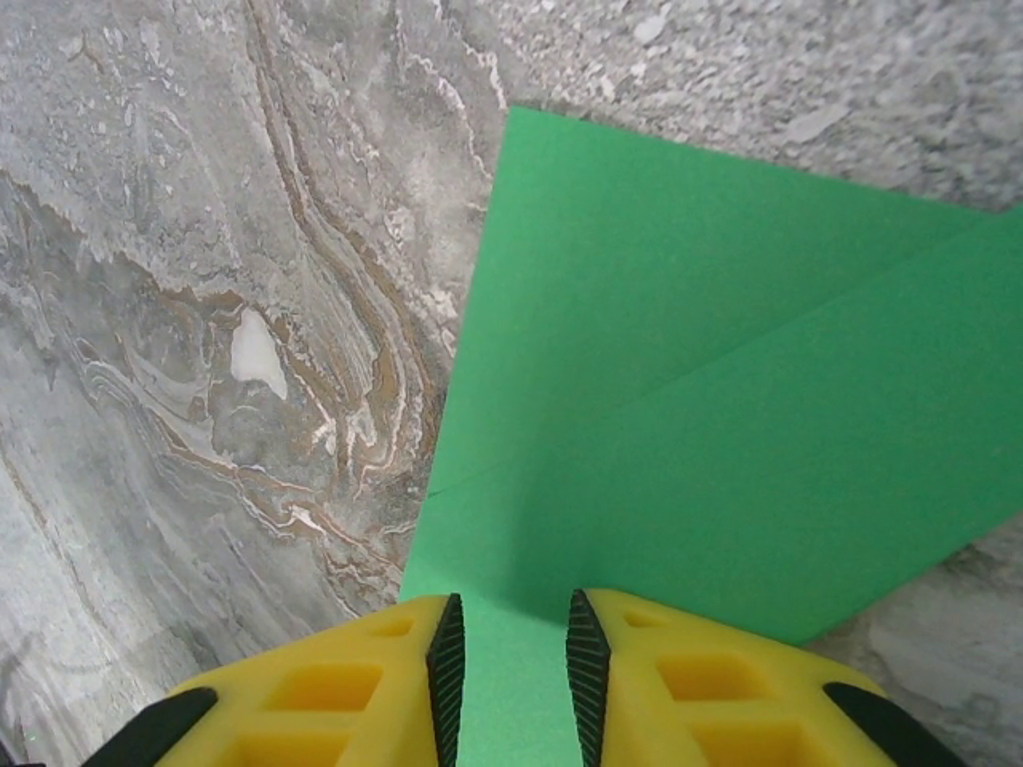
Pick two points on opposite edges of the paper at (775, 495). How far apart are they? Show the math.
Physical span ≈ 7.2 cm
Endpoints: (442, 427), (971, 536)
Span in the image = √((971 − 442)² + (536 − 427)²) = 540 px
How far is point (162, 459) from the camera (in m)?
0.175
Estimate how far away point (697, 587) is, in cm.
8.4
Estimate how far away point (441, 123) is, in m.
0.095
